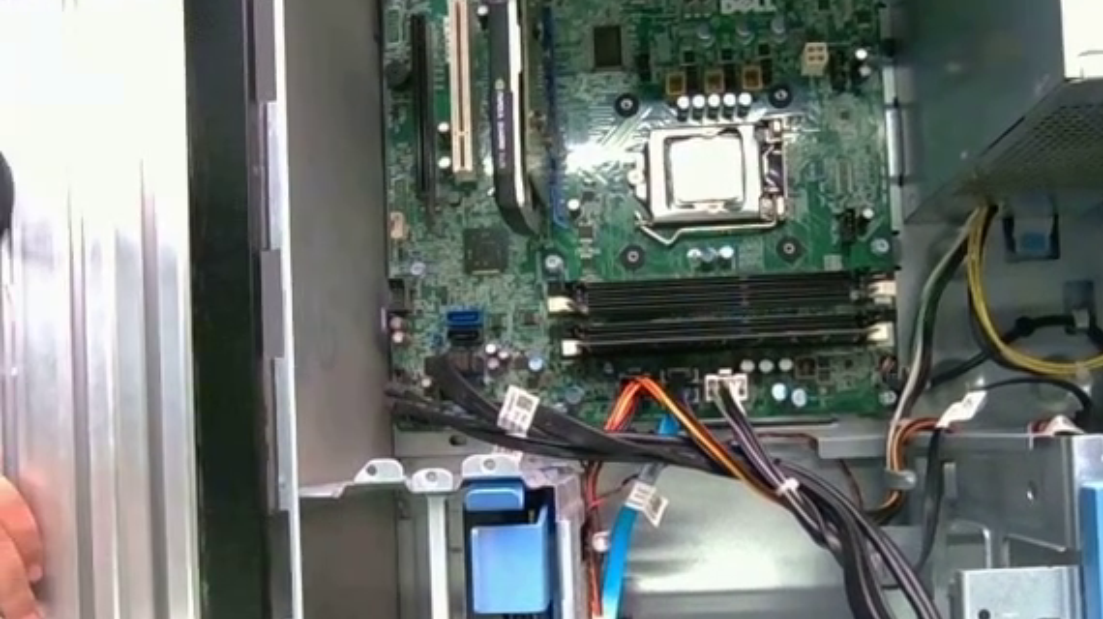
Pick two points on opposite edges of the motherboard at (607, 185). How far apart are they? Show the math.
Physical size ≈ 24.5 cm
Edges: (387, 185), (889, 185)
Apparent size = 889 - 387 = 502 px
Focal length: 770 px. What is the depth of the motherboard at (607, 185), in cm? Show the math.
Depth = focal length · physical size / apparent size = 770 · 24.5 / 502 = 37.6 cm
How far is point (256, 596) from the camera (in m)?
0.22
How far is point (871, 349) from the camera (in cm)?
36.7
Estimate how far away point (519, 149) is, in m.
0.30
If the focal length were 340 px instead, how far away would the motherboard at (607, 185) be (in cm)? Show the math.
Depth = focal length · physical size / apparent size = 340 · 24.5 / 502 = 16.6 cm
